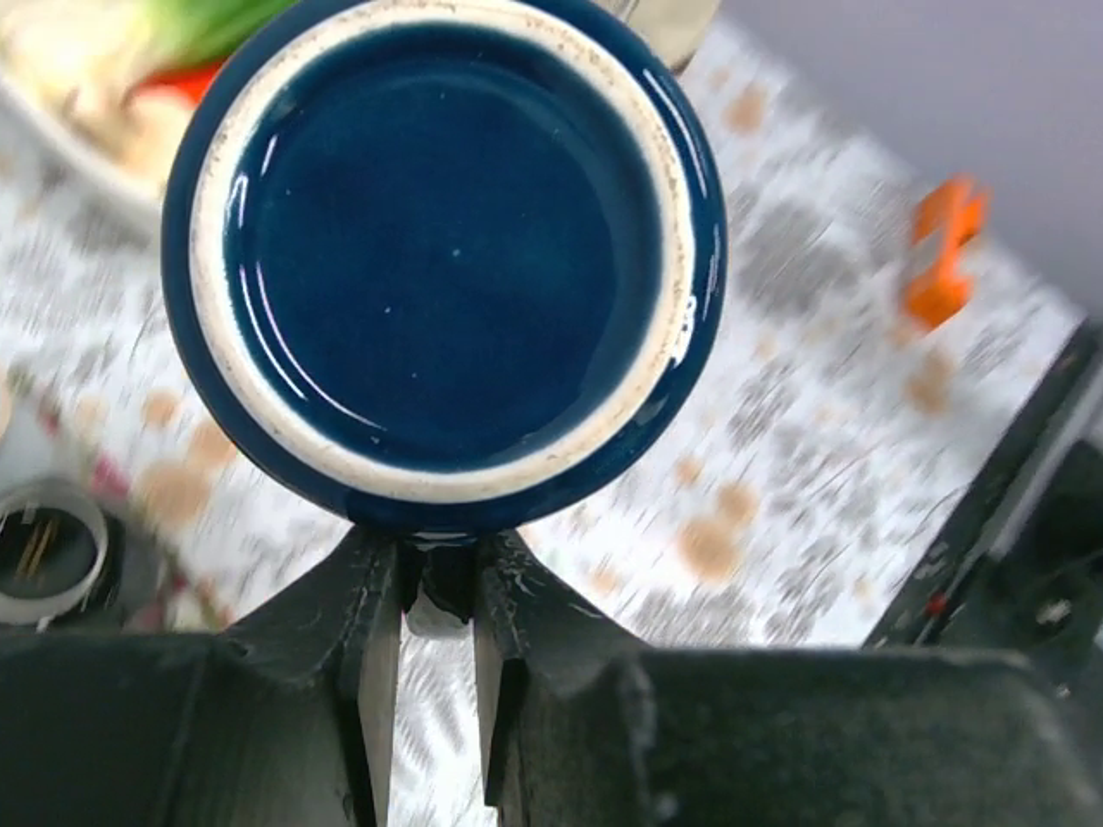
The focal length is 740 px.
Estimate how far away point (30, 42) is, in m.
0.430
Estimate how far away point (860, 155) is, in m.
0.718
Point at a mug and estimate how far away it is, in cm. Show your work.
Location: (445, 240)
Opposite edges: (162, 271), (726, 271)
Span in pixels = 726 - 162 = 564 px
Physical span ≈ 7.7 cm
Depth = focal length · physical span / span in pixels = 740 · 7.7 / 564 = 10.1 cm
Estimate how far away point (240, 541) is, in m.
0.403
